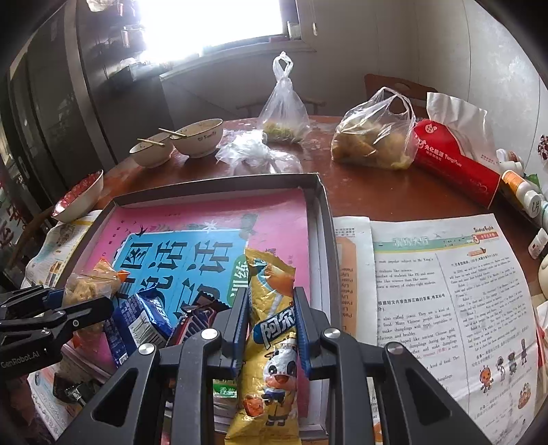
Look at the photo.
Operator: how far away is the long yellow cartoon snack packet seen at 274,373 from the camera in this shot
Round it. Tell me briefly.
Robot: Maybe 0.08 metres.
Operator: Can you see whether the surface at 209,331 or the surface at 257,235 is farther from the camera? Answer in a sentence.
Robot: The farther one is the surface at 257,235.
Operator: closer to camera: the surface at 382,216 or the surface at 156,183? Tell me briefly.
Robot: Looks like the surface at 382,216.
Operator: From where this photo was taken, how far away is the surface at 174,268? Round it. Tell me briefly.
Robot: Roughly 0.19 metres from the viewpoint.
